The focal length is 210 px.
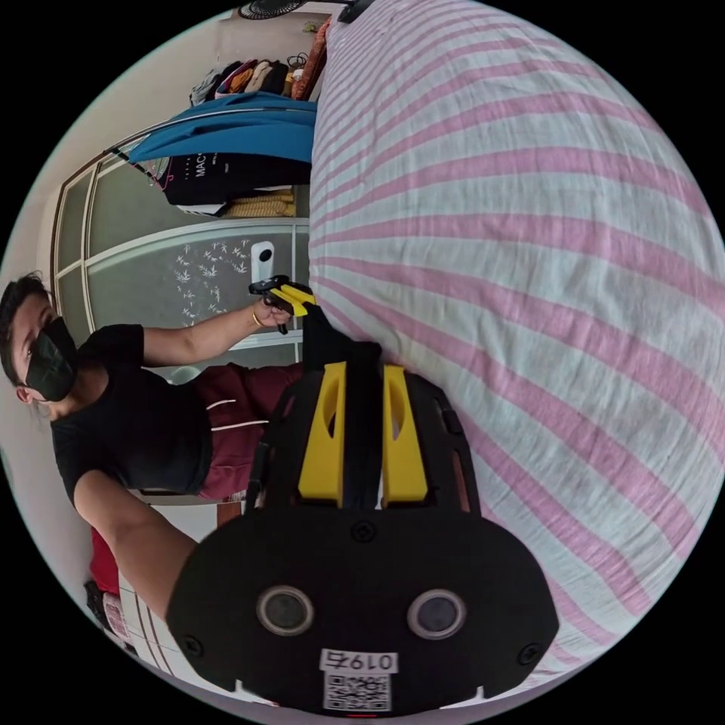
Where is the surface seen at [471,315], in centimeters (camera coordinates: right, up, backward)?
(5.5, 2.7, -10.0)

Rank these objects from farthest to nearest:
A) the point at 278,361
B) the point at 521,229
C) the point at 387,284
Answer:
the point at 278,361, the point at 387,284, the point at 521,229

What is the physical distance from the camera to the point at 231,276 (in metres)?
1.268

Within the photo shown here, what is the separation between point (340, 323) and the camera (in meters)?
0.293

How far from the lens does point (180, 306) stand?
1.169 metres

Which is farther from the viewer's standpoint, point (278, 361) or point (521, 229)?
point (278, 361)

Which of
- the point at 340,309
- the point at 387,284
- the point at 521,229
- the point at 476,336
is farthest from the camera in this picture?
the point at 340,309

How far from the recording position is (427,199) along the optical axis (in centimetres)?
10.8

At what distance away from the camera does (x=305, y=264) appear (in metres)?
1.460

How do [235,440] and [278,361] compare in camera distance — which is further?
[278,361]

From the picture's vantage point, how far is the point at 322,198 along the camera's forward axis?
297 mm

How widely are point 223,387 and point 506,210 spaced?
0.753 meters

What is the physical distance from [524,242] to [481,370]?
0.213 feet

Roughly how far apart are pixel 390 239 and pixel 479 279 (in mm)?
95

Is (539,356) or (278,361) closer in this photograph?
(539,356)

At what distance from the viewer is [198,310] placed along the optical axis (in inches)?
48.93

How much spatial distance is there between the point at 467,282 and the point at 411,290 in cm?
5.0

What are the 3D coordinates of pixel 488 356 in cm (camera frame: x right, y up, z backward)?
(6.1, 0.5, -9.5)

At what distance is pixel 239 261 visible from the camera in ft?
4.108

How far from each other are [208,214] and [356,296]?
46.16 inches

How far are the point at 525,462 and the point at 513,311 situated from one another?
0.070m

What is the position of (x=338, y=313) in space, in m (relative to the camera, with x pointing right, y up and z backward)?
(-0.038, 0.076, -0.294)

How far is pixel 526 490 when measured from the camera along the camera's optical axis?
2.88 inches
